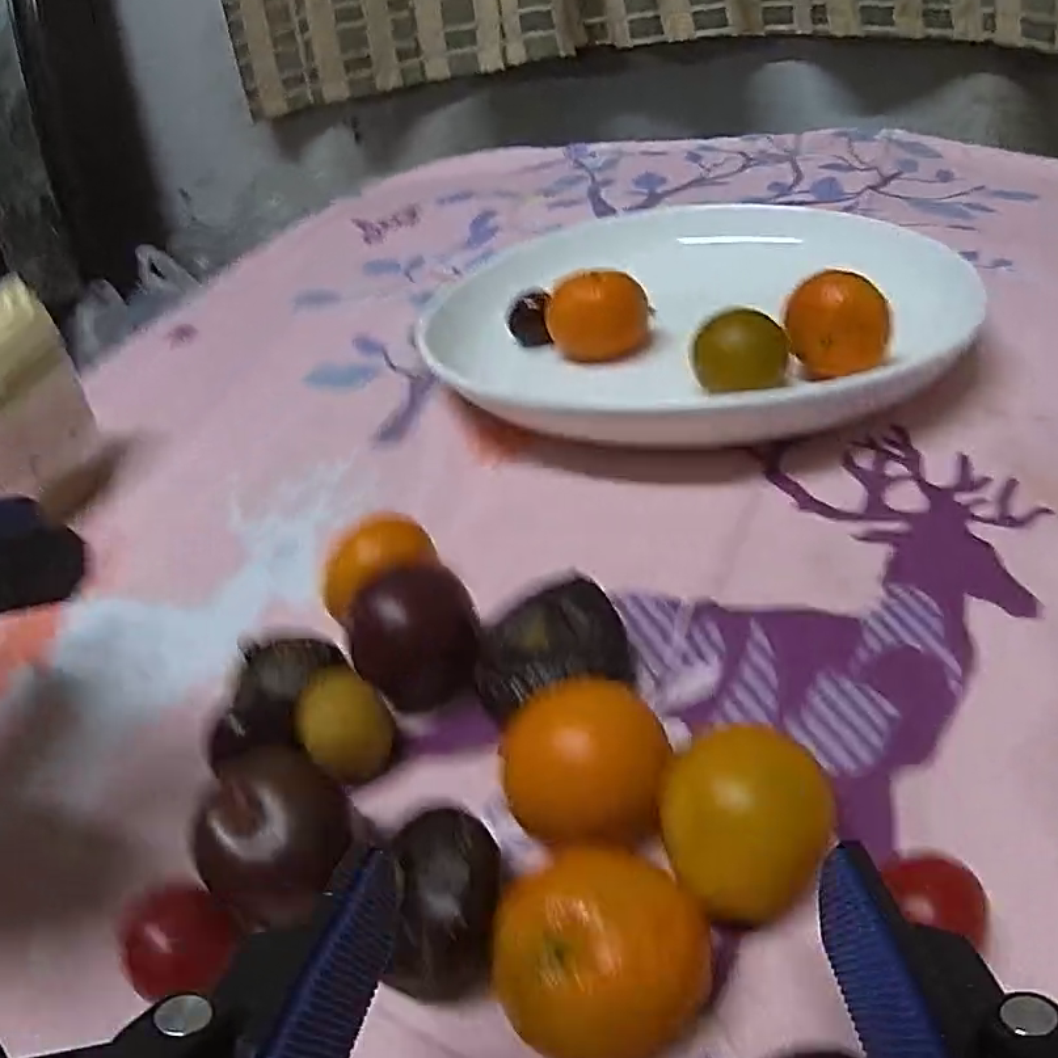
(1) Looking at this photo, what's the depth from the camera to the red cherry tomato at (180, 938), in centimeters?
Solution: 15.1 centimeters from the camera.
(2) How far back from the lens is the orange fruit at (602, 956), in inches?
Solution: Maybe 5.2 inches.
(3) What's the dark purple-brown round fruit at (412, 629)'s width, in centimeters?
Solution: 3.5 centimeters or so.
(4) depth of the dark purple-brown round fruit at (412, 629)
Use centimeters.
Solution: Roughly 20.4 centimeters.
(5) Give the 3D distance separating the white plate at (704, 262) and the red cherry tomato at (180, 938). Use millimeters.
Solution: About 396 millimeters, straight-line.
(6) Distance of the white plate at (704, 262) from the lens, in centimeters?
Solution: About 39.9 centimeters from the camera.
